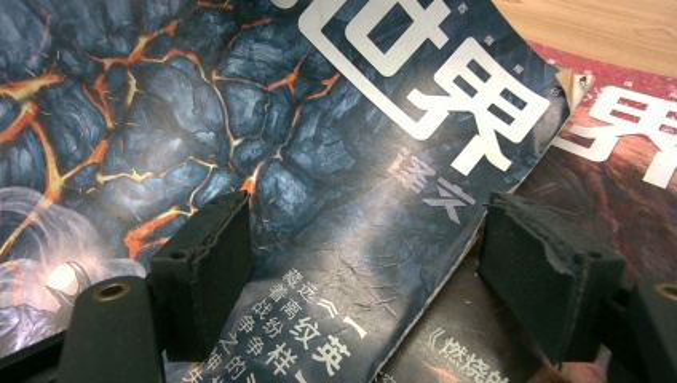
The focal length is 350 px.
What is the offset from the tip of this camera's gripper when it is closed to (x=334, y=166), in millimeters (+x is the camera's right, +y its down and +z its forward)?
(-10, -15, 1)

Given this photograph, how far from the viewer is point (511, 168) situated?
108mm

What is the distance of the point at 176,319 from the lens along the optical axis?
6.5 cm

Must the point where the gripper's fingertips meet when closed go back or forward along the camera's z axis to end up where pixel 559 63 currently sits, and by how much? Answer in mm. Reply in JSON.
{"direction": "forward", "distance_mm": 31}

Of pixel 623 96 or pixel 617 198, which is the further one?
pixel 623 96

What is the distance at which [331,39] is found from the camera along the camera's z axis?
4.67 inches

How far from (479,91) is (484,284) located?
6.3cm

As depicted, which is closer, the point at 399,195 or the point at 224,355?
the point at 224,355

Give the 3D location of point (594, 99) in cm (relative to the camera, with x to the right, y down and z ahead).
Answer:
(9.7, -3.4, 13.0)

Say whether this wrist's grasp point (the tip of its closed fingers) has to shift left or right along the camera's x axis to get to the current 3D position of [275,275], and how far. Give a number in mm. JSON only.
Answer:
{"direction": "left", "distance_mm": 25}

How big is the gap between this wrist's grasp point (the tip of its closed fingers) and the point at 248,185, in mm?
39

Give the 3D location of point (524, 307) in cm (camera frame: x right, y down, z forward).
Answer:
(3.8, 2.4, 7.0)

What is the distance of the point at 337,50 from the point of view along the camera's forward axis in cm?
11.9

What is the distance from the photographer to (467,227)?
3.66 inches

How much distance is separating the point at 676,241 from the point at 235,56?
0.146 metres

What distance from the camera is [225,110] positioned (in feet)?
0.394

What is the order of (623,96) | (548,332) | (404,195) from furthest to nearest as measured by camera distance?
1. (623,96)
2. (404,195)
3. (548,332)

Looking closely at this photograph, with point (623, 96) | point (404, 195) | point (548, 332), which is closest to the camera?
point (548, 332)

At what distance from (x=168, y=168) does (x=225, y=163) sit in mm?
20

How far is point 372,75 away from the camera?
4.63 inches

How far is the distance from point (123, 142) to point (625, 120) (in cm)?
17.6

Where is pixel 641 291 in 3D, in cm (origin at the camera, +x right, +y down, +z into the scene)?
(4.7, 1.5, 5.3)

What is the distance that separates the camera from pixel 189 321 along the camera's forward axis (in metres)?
0.065

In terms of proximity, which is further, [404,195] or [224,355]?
[404,195]

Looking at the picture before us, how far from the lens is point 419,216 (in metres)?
0.104

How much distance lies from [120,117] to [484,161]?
0.404 ft

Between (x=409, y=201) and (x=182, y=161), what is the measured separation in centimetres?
7.7
